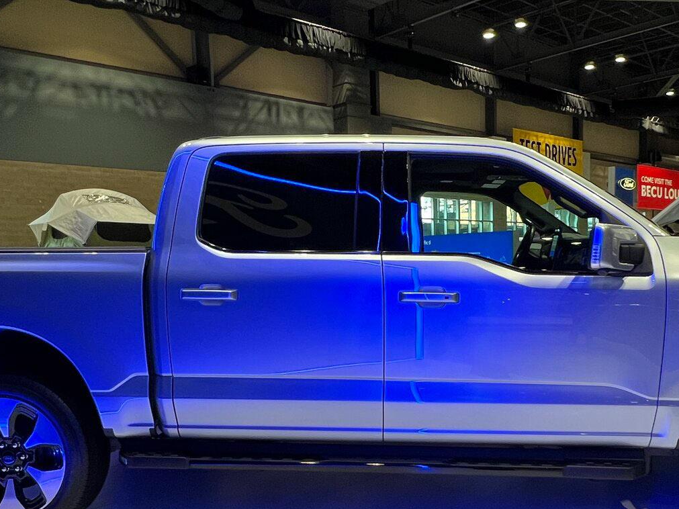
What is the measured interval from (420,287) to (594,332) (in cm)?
76

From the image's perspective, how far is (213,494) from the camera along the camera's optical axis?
3581 mm

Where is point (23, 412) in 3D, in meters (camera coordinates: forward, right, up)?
(3.08, -1.42, -0.73)

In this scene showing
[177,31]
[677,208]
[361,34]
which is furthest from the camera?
[361,34]

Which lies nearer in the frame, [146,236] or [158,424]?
[158,424]

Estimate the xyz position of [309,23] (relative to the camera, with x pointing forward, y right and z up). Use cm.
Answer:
(1227, -46, 394)

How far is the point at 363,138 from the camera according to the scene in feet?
10.2

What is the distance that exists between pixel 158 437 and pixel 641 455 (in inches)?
85.9

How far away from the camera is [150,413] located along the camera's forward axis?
3.02 metres

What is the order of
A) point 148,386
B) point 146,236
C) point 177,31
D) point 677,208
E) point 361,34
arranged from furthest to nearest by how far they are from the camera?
point 361,34
point 177,31
point 146,236
point 677,208
point 148,386

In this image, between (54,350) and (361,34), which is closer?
(54,350)

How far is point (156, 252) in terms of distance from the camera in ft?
9.98

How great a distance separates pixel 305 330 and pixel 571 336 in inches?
44.9

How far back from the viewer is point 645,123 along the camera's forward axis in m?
19.6

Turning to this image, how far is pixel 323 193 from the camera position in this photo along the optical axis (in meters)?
3.05

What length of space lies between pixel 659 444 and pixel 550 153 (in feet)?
47.6

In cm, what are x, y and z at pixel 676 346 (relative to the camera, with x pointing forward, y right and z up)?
(269, 143, -39)

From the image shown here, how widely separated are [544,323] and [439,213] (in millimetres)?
690

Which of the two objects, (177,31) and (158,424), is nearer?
(158,424)

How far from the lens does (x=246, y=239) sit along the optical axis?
303cm

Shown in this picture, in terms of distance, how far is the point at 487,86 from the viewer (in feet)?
49.9

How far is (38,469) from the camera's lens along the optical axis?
3.09 m

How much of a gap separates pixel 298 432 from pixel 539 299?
1219 mm
